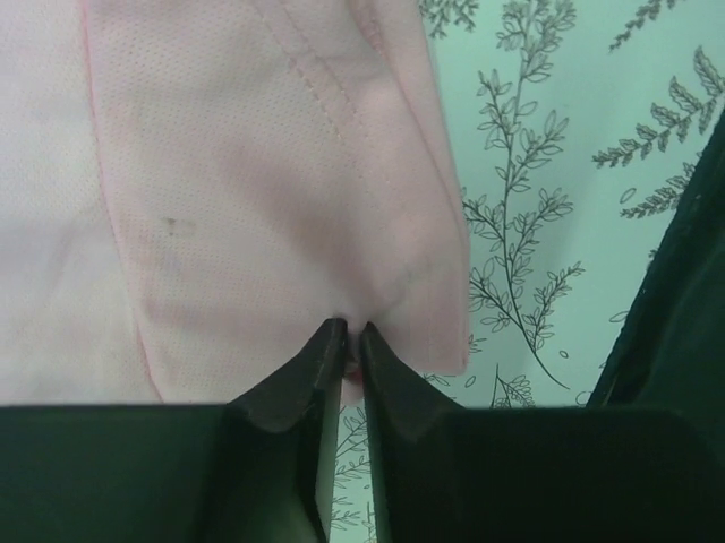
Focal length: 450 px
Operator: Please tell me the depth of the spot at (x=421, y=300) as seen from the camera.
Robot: ~5.5 inches
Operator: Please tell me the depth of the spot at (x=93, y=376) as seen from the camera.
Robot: ~5.9 inches
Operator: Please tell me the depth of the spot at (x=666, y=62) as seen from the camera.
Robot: ~4.4 inches
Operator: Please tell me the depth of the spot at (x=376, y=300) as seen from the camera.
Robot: ~5.5 inches
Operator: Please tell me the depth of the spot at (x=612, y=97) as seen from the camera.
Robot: ~4.5 inches
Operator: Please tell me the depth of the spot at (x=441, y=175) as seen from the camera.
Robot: ~4.9 inches
